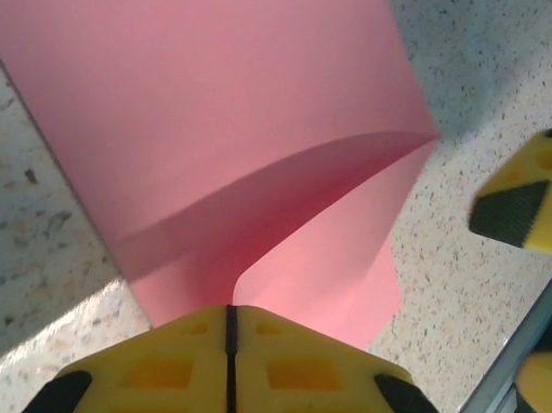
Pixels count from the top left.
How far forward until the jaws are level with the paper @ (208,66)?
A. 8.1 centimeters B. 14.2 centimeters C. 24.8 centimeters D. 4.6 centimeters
D
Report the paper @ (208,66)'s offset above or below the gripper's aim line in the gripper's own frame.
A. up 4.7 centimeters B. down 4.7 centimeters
A
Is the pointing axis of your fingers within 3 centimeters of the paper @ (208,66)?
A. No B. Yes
A
